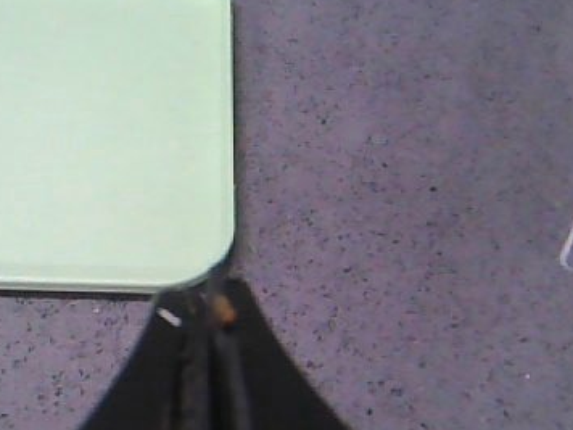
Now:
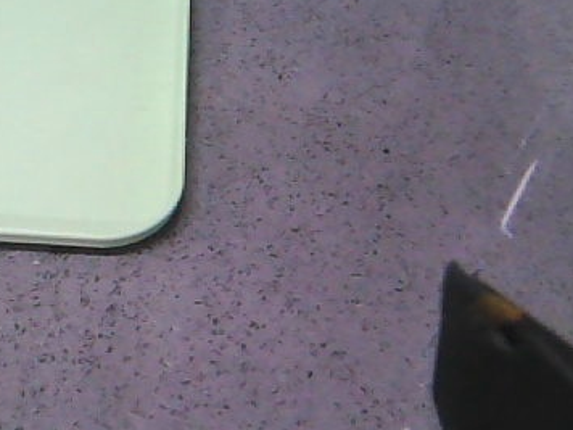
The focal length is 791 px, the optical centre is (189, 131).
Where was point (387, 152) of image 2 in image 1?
[434, 190]
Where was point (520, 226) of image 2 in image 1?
out of view
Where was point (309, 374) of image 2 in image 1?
[369, 412]
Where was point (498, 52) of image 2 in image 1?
[540, 87]
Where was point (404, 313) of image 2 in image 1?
[461, 348]
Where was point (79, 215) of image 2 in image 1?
[136, 263]
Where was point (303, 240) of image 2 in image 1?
[355, 280]
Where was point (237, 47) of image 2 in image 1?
[280, 95]
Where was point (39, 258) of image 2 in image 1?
[99, 306]
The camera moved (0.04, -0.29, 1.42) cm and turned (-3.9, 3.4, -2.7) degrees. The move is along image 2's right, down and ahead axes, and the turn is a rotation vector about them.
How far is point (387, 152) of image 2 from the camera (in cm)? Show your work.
In image 1: (434, 190)
Lens distortion: small
Corrected for the turn = (434, 190) rotated by (3.9, -3.4, 2.7) degrees = (381, 146)
Shift in x = 381 - 387 = -6 px, too small to triangulate
Depth ≈ 38.8 cm
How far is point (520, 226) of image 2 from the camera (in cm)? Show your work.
In image 1: out of view, so can't triangulate
Depth ≈ 36.1 cm
